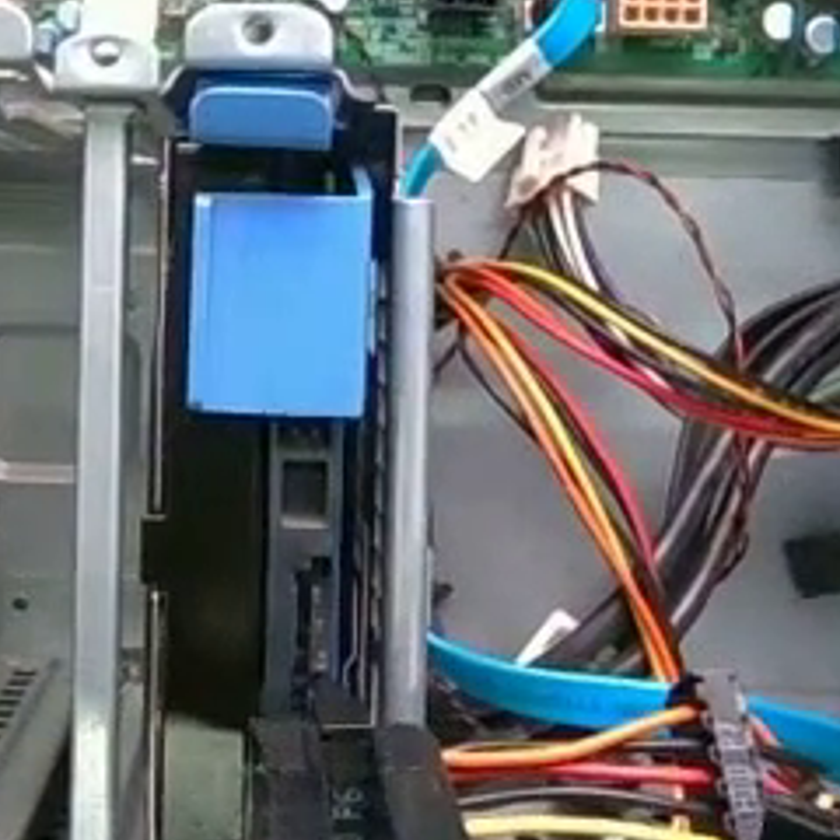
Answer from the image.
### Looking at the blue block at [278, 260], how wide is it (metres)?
0.021

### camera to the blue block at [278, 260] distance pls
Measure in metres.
0.165

